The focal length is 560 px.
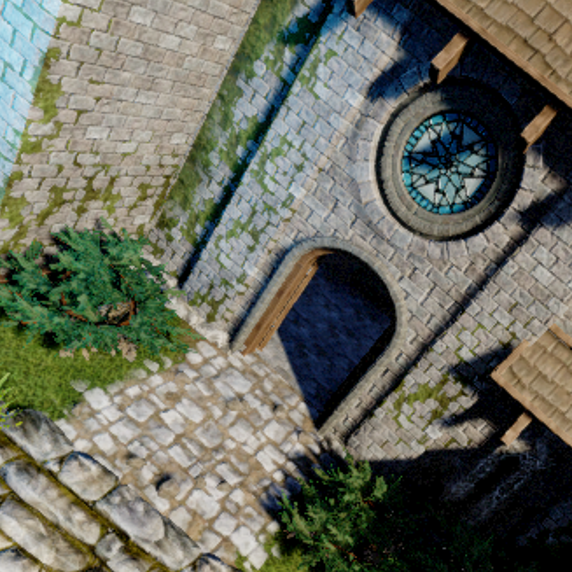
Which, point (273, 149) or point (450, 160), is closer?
point (450, 160)

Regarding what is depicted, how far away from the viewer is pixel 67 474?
6.79 meters

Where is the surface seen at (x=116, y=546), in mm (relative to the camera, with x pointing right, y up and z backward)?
(-1996, -3123, -6510)

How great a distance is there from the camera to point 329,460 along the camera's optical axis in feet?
28.6

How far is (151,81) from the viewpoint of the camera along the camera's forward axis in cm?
799

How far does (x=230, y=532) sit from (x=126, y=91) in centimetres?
579

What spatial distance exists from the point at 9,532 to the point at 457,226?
6688mm

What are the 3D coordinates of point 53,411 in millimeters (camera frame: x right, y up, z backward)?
(-2969, -1687, -7448)

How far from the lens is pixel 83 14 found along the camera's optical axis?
6617 mm

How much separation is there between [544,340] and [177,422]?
17.3 ft

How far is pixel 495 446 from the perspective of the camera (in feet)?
25.4

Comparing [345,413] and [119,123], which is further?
[345,413]

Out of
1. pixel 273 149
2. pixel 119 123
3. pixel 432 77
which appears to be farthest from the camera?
pixel 273 149

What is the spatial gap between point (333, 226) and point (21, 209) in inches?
161

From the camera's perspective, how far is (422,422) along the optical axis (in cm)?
816

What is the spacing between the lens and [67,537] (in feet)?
21.5

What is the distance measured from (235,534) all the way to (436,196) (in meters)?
5.34

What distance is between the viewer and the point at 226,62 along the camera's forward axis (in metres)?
8.90

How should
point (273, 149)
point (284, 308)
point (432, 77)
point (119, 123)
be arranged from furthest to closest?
point (284, 308), point (273, 149), point (119, 123), point (432, 77)

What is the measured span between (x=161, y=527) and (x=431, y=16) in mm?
7143

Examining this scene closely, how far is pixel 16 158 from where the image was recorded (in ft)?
23.5

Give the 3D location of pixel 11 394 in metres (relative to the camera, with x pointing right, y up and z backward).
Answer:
(-3.46, -1.45, -7.43)
